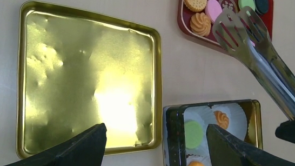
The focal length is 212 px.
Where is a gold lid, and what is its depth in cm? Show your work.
Pixel: (88, 75)
Edge pixels: (18, 79), (161, 82)
Size in the image = √((161 - 18)² + (82 - 79)²) = 143 px
Actual size ≈ 17.6 cm
Distance from the camera = focal length × actual size / size in the image = 212 × 17.6 / 143 = 26.1 cm
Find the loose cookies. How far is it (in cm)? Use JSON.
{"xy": [214, 11], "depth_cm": 36.6}
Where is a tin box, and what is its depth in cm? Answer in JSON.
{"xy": [170, 151], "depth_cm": 30.0}
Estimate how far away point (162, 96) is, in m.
0.311
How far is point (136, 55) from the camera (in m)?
0.300
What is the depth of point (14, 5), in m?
0.227
